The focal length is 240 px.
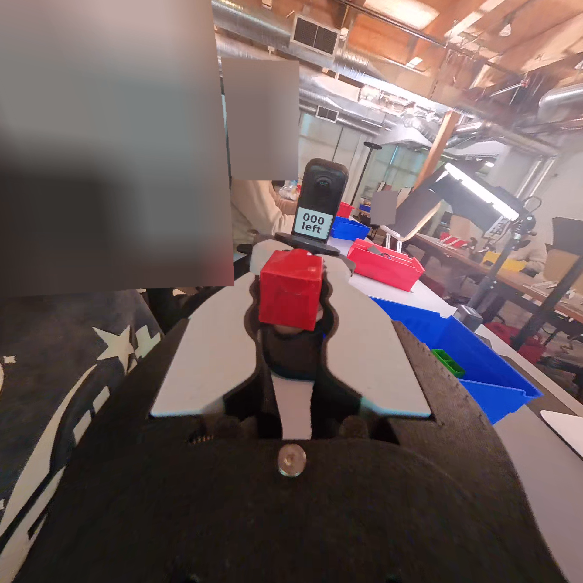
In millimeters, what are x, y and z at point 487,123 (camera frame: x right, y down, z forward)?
(3207, -2750, 4002)

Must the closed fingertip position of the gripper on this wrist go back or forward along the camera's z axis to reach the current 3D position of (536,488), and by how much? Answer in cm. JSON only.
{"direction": "forward", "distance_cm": 19.4}

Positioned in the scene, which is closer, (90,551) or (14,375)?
(90,551)

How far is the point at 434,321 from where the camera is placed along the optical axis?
21.29 inches

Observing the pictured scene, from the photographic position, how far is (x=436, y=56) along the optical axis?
3.759 m

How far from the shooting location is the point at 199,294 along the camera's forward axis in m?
0.401

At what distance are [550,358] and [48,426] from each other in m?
3.287

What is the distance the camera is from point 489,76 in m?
3.836

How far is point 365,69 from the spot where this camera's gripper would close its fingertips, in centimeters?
506.4

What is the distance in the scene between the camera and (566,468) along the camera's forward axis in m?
0.382

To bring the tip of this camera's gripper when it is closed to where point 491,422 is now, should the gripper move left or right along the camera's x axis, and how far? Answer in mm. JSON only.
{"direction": "right", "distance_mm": 338}

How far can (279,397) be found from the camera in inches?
14.01

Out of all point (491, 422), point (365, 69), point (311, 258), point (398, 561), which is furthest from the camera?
point (365, 69)

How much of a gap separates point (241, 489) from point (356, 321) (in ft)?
0.209

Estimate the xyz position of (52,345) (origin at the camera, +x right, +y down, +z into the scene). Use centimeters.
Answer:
(-20.6, 4.6, 21.1)

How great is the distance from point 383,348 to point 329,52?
4.902m

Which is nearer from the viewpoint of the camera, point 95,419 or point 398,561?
point 398,561

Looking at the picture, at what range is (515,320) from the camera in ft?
8.671

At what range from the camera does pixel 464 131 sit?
14.595 feet

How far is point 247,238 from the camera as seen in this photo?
41.35 inches

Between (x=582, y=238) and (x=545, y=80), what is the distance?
384.1 cm

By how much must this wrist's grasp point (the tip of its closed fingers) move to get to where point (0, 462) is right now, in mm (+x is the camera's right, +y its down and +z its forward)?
(-188, 119, 14)

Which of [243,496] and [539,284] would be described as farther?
[539,284]

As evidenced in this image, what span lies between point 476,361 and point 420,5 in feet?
16.680

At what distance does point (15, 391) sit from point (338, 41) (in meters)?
4.938

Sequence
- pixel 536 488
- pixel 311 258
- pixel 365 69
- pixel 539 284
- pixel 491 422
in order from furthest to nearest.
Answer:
1. pixel 365 69
2. pixel 539 284
3. pixel 491 422
4. pixel 536 488
5. pixel 311 258

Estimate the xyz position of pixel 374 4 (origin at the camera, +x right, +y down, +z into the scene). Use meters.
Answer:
(1.187, -4.090, 3.484)
